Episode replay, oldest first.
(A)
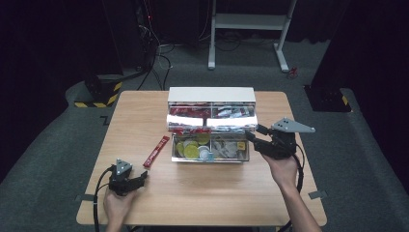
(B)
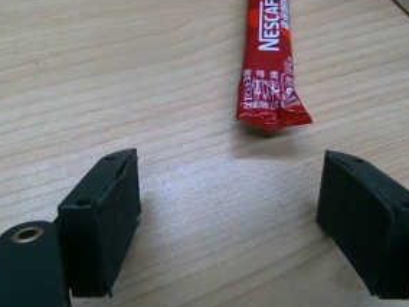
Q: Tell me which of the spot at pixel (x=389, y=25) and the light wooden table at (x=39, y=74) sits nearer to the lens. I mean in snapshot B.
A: The light wooden table at (x=39, y=74).
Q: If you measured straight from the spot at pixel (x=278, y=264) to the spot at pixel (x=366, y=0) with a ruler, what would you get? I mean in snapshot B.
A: 15.2 cm.
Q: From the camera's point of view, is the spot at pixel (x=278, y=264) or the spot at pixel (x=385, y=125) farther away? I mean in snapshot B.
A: The spot at pixel (x=385, y=125).
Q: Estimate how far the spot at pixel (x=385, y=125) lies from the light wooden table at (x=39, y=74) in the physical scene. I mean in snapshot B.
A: 15.2 cm.
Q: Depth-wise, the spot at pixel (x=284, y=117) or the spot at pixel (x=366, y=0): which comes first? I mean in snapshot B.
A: The spot at pixel (x=284, y=117).
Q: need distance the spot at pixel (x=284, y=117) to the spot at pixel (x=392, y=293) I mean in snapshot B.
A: 6.5 cm.
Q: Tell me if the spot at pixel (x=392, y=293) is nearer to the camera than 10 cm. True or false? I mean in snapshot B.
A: True.
